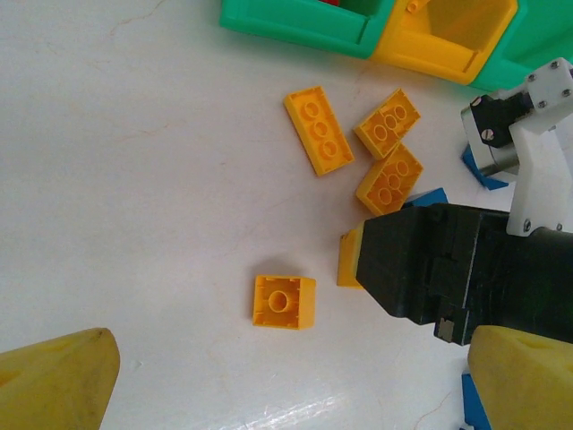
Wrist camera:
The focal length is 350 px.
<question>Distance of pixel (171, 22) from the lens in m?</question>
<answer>Its depth is about 0.236 m.</answer>
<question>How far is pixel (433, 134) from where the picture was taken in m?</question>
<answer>It's about 0.336 m away.</answer>
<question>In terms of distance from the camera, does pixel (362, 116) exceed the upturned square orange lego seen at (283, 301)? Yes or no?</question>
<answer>Yes</answer>
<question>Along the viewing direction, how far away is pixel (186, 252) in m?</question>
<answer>Close to 0.215 m.</answer>
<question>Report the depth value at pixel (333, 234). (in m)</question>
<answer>Pixel (333, 234) sits about 0.265 m away.</answer>
